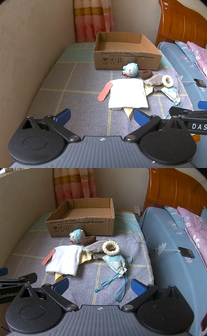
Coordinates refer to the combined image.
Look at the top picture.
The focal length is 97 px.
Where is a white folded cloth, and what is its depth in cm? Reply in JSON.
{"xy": [127, 93], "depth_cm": 25.1}
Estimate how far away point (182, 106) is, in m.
0.232
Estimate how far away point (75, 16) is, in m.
0.586
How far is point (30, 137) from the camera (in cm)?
4.8
